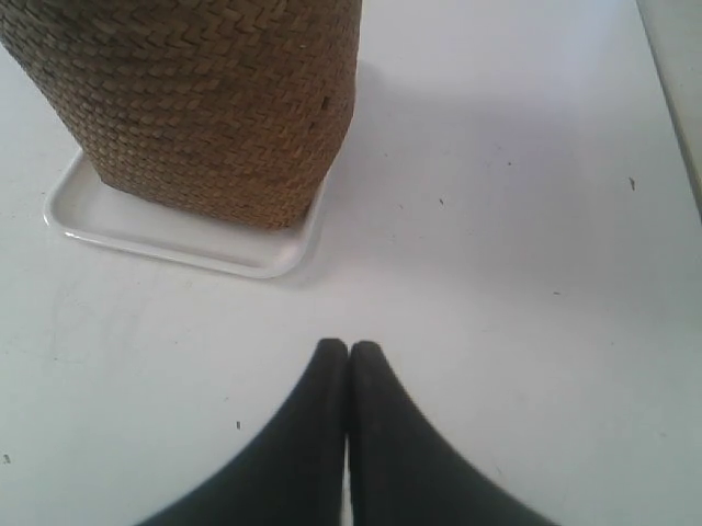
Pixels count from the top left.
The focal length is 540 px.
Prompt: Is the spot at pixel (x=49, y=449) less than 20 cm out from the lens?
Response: No.

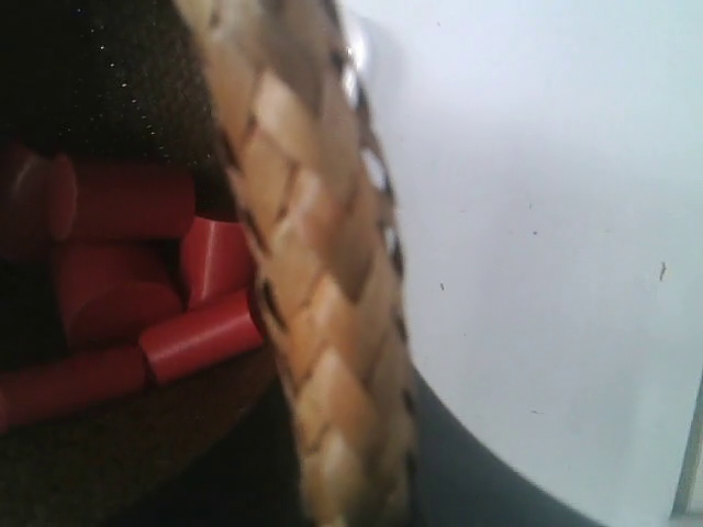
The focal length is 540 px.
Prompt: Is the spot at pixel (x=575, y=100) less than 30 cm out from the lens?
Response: No.

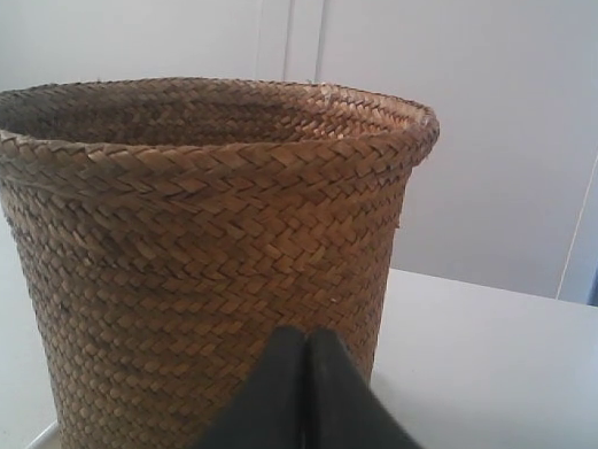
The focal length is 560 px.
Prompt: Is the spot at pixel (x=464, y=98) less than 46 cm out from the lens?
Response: No.

